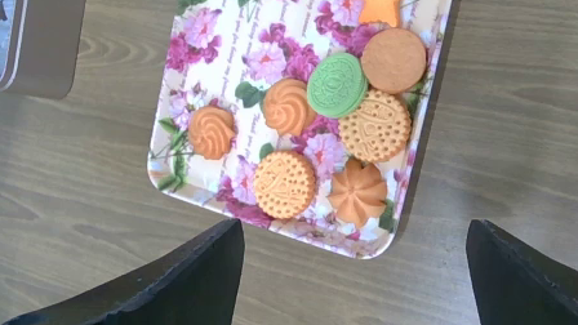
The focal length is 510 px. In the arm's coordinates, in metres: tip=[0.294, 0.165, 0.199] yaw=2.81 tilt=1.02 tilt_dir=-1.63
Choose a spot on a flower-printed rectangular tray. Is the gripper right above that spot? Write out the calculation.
Flower-printed rectangular tray: pixel (269, 7)
Going straight down, the gripper lands at: (471, 219)
Offset right in the picture ≈ -0.141 m
Offset up in the picture ≈ 0.155 m
Picture right, in the arm's axes = (cos(yaw), sin(yaw)) = (cos(2.81), sin(2.81)) = (-0.946, 0.326)
Picture up, in the arm's axes = (-sin(yaw), cos(yaw)) = (-0.326, -0.946)
Move = offset right · picture right + offset up · picture up = -0.141 · (-0.946, 0.326) + 0.155 · (-0.326, -0.946) = (0.083, -0.193) m
Goal = tip + move = (0.294, 0.165) + (0.083, -0.193) = (0.377, -0.028) m
Distance to move = √(0.083² + (-0.193)²) = 0.210 m
Lined up (within 0.02 m)? 0.210 ≥ 0.02, so no
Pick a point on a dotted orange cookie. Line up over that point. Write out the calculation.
Dotted orange cookie: pixel (376, 133)
Going straight down, the gripper lands at: (471, 219)
Offset right in the picture ≈ -0.056 m
Offset up in the picture ≈ 0.055 m
Picture right, in the arm's axes = (cos(yaw), sin(yaw)) = (cos(2.81), sin(2.81)) = (-0.946, 0.326)
Picture up, in the arm's axes = (-sin(yaw), cos(yaw)) = (-0.326, -0.946)
Move = offset right · picture right + offset up · picture up = -0.056 · (-0.946, 0.326) + 0.055 · (-0.326, -0.946) = (0.035, -0.070) m
Goal = tip + move = (0.294, 0.165) + (0.035, -0.070) = (0.329, 0.095) m
Distance to move = √(0.035² + (-0.070)²) = 0.078 m
Lined up before the move (within 0.02 m)? 0.078 ≥ 0.02, so no
